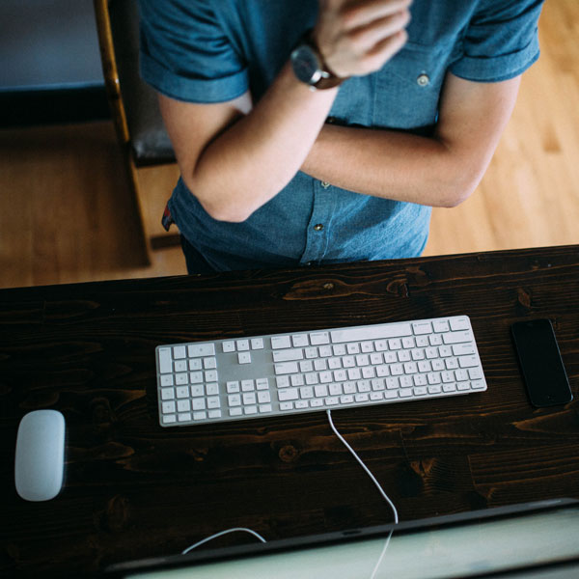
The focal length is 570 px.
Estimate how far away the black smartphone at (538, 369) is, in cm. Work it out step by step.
Edge pixels: (529, 320), (552, 407)
Real size parallel to the image plane ≈ 13.9 cm
Size in the image = sqrt((552 - 529)^2 + (407 - 320)^2) = 90 px
Distance = focal length * real size / size in the image = 570 * 13.9 / 90 = 88.0 cm
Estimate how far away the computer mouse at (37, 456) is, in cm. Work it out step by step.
Edge pixels: (40, 410), (37, 502)
Real size parallel to the image plane ≈ 12.0 cm
Size in the image = sqrt((40 - 37)^2 + (502 - 410)^2) = 92 px
Distance = focal length * real size / size in the image = 570 * 12.0 / 92 = 74.3 cm
